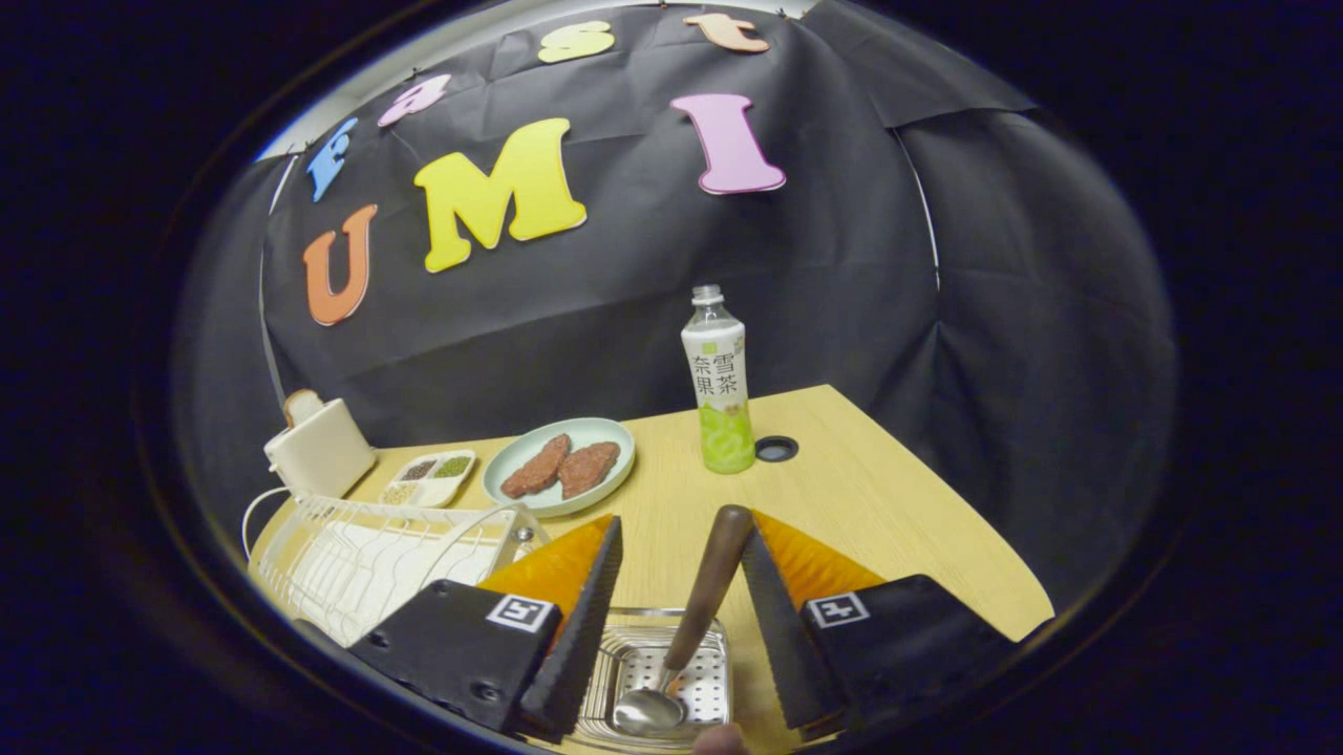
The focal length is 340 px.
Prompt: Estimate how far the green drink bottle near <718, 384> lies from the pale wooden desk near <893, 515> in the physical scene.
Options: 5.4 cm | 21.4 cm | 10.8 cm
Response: 21.4 cm

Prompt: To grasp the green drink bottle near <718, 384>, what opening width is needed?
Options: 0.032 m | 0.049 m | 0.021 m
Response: 0.049 m

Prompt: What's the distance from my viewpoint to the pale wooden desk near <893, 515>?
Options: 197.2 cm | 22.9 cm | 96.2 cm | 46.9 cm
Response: 22.9 cm

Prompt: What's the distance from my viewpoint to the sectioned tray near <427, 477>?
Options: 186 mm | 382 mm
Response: 382 mm

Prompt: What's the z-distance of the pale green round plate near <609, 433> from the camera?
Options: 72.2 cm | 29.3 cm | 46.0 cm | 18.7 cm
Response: 46.0 cm

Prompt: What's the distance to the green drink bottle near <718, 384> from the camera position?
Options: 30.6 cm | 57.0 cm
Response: 30.6 cm

